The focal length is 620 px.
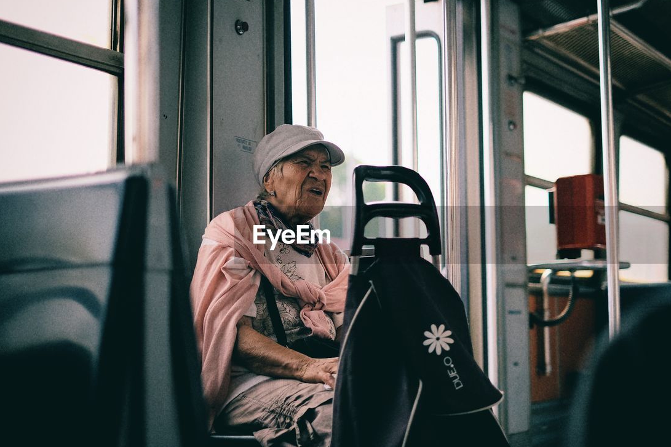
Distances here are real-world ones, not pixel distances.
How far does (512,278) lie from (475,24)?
4.83ft

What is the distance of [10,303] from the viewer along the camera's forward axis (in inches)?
24.2

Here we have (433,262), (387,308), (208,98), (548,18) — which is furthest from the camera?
(548,18)

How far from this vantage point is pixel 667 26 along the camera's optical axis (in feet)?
15.2

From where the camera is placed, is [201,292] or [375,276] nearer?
[375,276]

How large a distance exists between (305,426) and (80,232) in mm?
1076

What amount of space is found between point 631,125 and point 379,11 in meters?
3.71

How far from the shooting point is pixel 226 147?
2088 millimetres

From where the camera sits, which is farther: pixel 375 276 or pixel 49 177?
pixel 375 276

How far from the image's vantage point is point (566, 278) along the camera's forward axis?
4481mm

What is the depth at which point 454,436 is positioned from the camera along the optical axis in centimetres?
135

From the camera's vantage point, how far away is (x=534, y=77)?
4.29 m

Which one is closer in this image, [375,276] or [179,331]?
[179,331]

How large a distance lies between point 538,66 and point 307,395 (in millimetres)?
3441

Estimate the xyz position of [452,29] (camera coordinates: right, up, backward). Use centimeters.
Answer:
(42, 70, -225)

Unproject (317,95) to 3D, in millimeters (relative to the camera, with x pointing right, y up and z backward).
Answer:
(-63, 439, -2159)

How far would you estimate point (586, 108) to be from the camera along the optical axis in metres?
4.95

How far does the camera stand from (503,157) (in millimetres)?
3671

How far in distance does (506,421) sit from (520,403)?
0.23 metres

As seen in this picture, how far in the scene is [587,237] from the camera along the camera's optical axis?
361 centimetres

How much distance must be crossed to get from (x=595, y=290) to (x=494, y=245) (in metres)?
2.12

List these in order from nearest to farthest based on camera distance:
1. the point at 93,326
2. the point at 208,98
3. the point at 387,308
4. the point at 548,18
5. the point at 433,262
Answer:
the point at 93,326, the point at 387,308, the point at 433,262, the point at 208,98, the point at 548,18

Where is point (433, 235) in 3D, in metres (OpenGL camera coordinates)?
(0.26, -0.03, -1.67)
